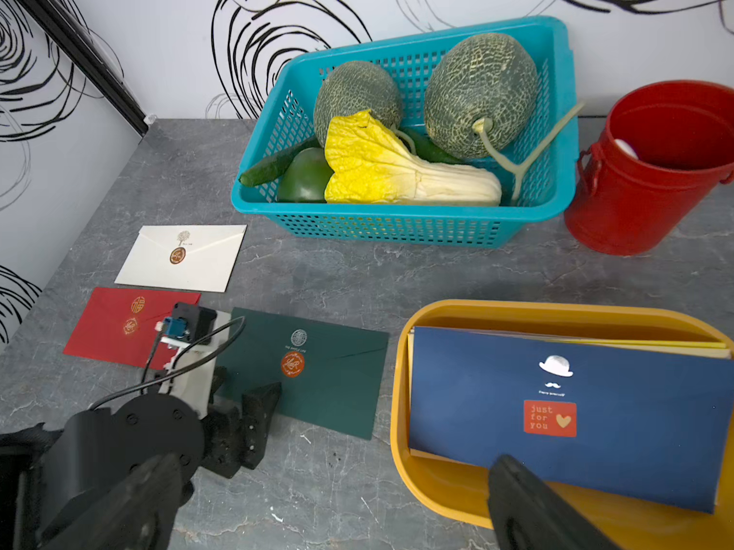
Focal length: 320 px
1. Which item is farther from the fingertips of the robot's gripper, the red bucket at (629, 210) or the navy envelope at (579, 380)?
red bucket
2. The navy envelope at (579, 380) doesn't move. Which direction in the frame, up or down, does the storage box at (439, 484) have to travel to reach it?
up
3. Compared to the storage box at (439, 484), is the navy envelope at (579, 380) more to the left or to the right in this photo?
right
